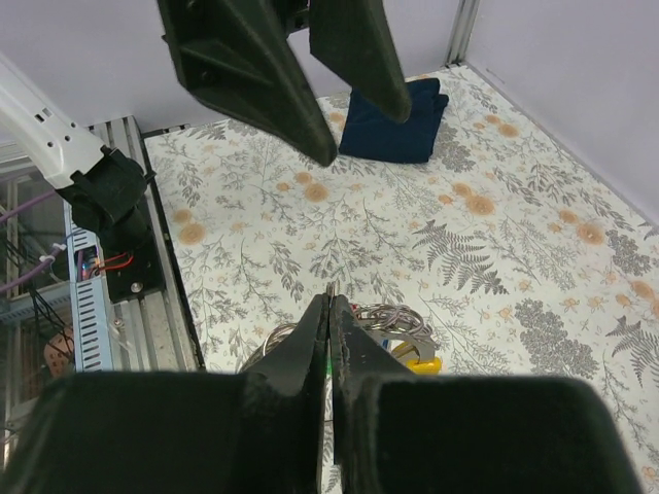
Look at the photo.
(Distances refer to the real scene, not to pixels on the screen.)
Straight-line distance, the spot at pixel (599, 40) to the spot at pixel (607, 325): 46 cm.
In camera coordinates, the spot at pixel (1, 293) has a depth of 56 cm.
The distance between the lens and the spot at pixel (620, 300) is 55 cm.
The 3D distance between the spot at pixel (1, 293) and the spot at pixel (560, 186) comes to 88 cm.
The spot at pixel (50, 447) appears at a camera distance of 3 cm.
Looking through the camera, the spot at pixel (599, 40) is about 65 cm away.
